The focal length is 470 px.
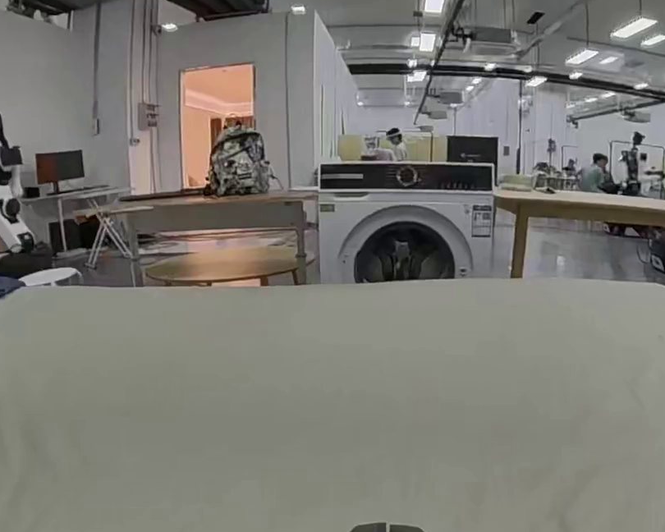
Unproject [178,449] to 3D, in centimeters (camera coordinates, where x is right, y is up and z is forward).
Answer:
(-16.2, -18.3, 44.0)

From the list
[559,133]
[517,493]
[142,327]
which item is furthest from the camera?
[559,133]

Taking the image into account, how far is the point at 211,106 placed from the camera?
22.655 feet

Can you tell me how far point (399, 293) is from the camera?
96.9 centimetres

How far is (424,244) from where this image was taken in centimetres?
160.2

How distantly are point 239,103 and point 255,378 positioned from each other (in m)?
6.832

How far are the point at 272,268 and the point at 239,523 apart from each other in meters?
1.606

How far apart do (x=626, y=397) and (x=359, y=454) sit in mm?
341

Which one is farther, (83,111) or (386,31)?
(386,31)

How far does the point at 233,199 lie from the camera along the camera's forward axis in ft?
5.604

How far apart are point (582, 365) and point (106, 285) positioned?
3.960m

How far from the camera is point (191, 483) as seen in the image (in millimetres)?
387

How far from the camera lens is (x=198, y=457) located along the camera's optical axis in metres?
0.426

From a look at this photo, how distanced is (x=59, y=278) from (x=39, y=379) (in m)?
1.530

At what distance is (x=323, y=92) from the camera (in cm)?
688.7

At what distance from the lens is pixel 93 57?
5.690m

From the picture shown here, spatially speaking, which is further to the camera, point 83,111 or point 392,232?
point 83,111

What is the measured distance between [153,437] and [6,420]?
0.224 metres

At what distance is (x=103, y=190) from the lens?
5581 millimetres

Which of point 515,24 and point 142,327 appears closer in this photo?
point 142,327

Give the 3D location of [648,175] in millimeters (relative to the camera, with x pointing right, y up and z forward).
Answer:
(4467, 1443, 5615)

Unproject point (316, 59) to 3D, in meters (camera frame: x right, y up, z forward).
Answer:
(-0.278, 2.953, 6.323)

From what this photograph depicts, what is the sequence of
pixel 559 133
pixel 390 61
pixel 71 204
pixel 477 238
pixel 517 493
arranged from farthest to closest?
pixel 390 61, pixel 559 133, pixel 71 204, pixel 477 238, pixel 517 493
